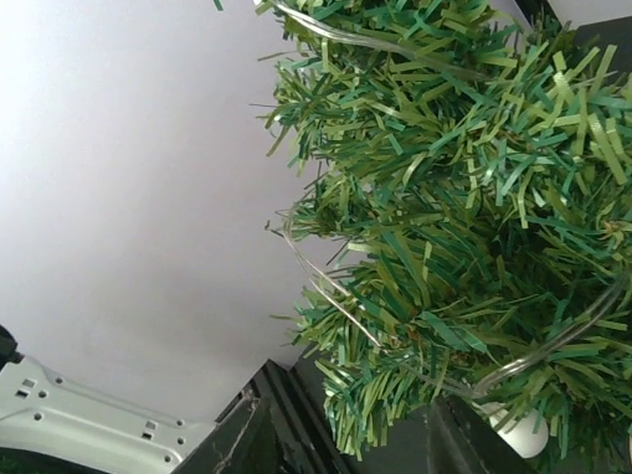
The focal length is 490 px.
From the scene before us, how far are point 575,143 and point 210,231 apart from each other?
0.655 metres

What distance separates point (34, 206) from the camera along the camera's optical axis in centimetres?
64.5

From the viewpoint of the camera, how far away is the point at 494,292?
0.418 ft

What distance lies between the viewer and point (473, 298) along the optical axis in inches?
4.94

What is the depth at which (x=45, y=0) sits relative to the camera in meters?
0.590

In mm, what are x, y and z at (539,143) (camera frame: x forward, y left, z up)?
(108, -51, 21)

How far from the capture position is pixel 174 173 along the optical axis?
0.690 metres

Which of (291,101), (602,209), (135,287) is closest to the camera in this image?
(602,209)

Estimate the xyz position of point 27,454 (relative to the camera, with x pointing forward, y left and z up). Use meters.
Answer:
(0.696, 0.411, -0.311)

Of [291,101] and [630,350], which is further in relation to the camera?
[291,101]

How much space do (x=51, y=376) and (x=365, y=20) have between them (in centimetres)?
41.8

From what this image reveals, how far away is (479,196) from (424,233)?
0.071 ft

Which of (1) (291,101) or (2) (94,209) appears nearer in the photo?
(1) (291,101)

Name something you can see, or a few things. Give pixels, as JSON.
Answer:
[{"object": "clear wire", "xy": [359, 326]}, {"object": "white bulb", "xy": [519, 431]}]

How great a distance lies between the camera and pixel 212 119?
687 mm

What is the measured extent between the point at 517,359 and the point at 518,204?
0.039 meters

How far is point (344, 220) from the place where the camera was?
0.605 ft

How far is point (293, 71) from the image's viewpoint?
0.627ft
